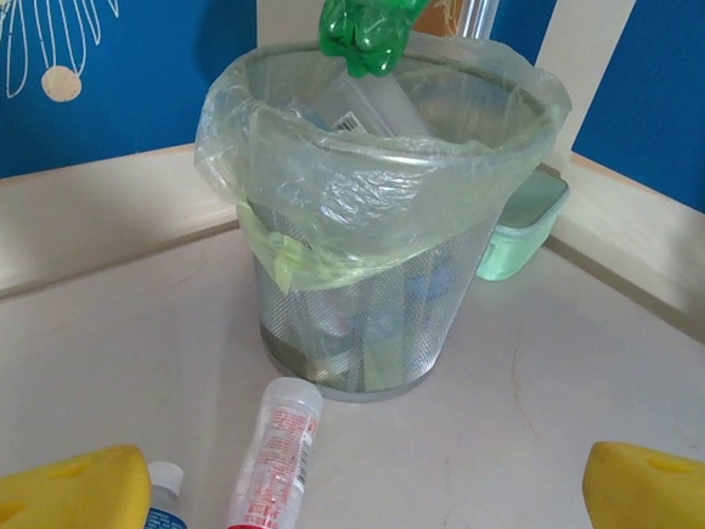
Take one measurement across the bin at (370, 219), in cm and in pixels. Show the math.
Physical size ≈ 35.0 cm
Edges: (262, 336), (426, 35)
Size in pixels = √((426 - 262)² + (336 - 35)²) = 343 px
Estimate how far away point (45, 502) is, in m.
0.07
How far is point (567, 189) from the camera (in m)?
0.73
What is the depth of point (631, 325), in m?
0.64
